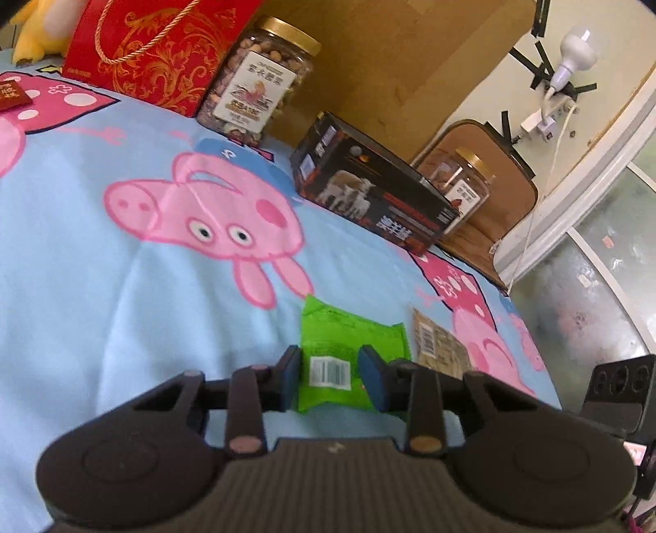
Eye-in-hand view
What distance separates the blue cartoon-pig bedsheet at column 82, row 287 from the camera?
Approximately 10.4 cm
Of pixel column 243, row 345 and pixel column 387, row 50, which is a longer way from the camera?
Pixel column 387, row 50
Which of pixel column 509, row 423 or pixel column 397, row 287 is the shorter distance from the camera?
Pixel column 509, row 423
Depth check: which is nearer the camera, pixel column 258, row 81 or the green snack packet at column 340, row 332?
The green snack packet at column 340, row 332
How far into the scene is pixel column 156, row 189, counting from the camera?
Approximately 17.5 cm
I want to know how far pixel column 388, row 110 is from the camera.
Approximately 45.0 cm
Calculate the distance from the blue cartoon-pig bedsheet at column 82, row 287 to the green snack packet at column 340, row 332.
Approximately 13.3 cm
